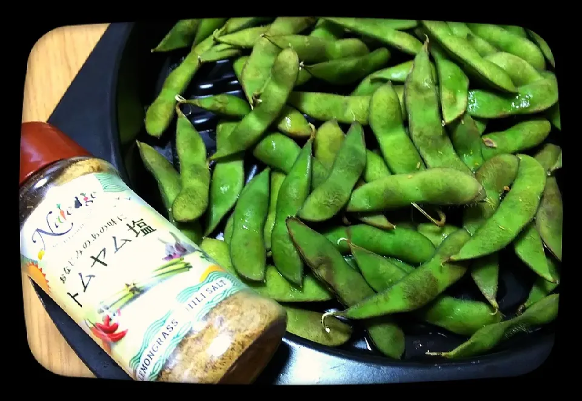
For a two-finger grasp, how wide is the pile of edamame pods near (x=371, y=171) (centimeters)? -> 17.8 cm
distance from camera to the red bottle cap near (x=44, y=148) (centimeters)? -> 25.6 cm
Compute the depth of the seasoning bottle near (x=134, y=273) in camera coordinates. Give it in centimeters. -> 23.6 cm
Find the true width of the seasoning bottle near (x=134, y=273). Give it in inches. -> 1.9 in
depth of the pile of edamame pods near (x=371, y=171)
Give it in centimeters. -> 29.1 cm
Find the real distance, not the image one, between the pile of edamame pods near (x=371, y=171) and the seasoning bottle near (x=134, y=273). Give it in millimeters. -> 110 mm
